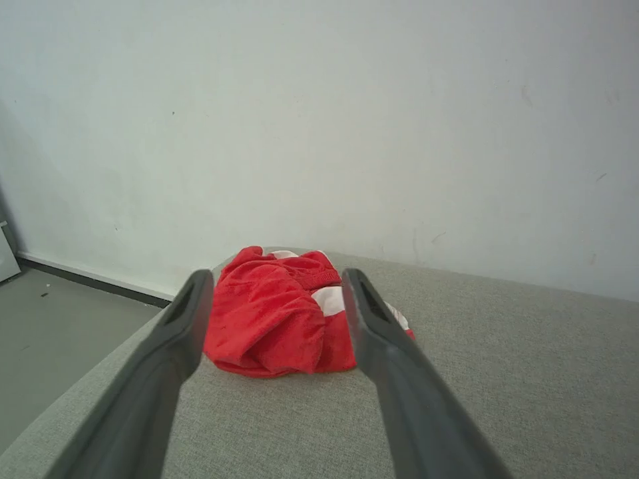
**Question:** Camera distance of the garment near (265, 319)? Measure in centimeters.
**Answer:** 28.4

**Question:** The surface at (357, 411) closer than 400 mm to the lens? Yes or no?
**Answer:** Yes

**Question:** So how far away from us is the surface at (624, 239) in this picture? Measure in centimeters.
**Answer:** 51.6

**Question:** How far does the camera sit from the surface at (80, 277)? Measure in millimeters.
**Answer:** 1136

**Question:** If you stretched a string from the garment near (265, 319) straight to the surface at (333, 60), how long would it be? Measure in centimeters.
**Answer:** 42.6

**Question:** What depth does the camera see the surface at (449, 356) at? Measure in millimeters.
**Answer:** 315

